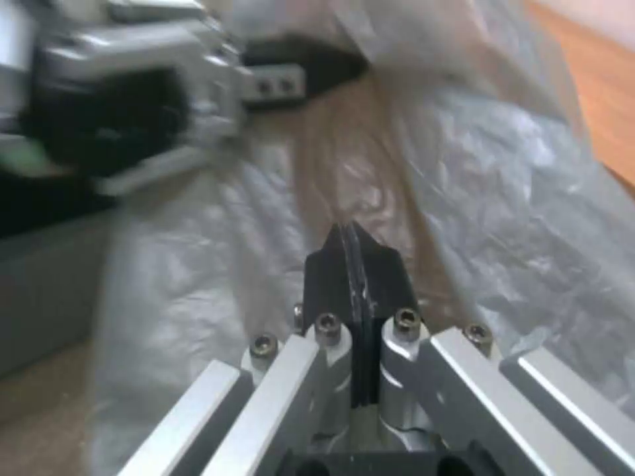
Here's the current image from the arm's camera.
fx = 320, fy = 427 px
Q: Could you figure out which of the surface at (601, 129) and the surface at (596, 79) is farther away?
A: The surface at (596, 79).
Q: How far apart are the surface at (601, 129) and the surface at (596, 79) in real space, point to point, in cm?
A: 12.0cm.
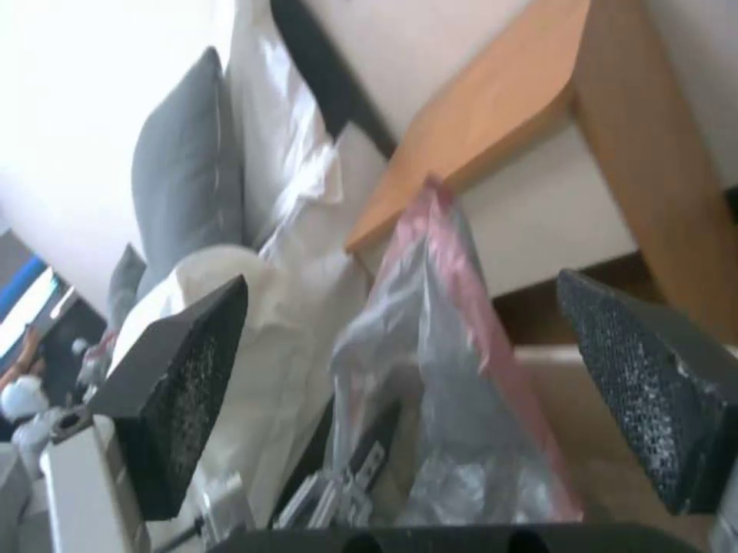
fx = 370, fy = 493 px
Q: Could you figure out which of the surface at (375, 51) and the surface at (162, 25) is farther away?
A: The surface at (162, 25).
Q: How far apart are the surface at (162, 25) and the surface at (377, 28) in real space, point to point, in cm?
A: 65.6cm.
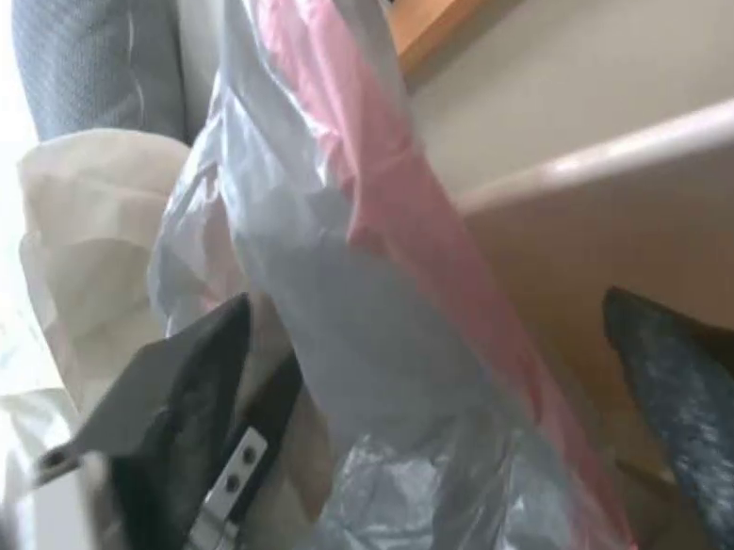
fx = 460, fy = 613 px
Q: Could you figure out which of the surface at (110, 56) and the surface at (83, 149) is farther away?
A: The surface at (110, 56).
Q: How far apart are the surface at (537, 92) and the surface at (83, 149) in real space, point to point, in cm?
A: 35.6cm.
